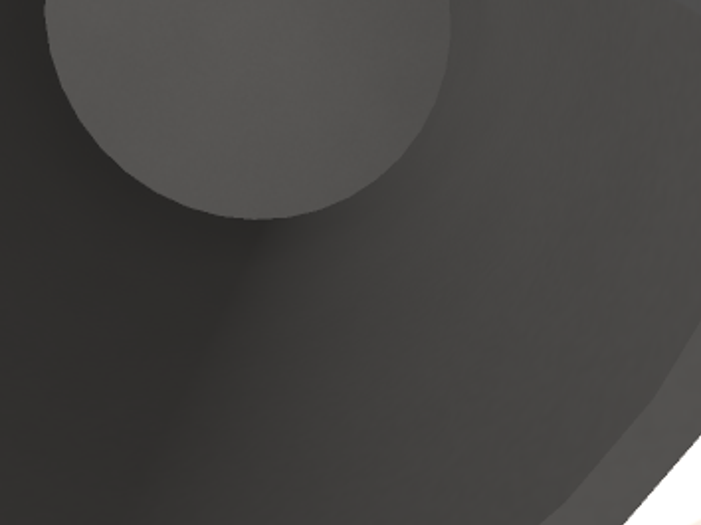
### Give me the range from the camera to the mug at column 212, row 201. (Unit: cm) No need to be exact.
~14 cm

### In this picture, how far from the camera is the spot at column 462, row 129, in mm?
~97 mm

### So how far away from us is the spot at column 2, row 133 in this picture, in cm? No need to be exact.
~11 cm

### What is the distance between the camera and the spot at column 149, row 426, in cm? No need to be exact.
~6 cm

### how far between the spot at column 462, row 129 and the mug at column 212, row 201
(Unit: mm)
~57 mm

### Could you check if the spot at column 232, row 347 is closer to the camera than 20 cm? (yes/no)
yes

